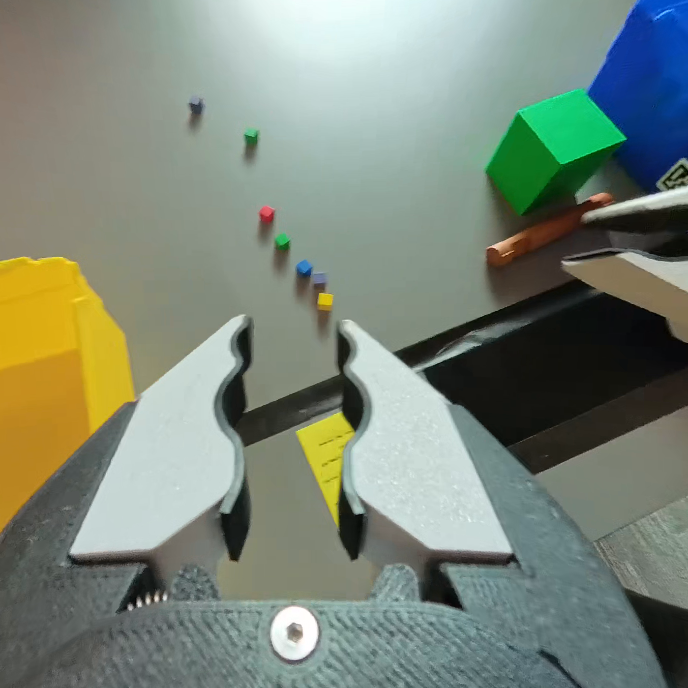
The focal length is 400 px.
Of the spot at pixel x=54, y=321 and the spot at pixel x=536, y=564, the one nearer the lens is the spot at pixel x=536, y=564.
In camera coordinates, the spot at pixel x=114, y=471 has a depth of 0.071 meters.
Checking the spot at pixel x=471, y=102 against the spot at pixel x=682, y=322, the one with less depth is the spot at pixel x=682, y=322.
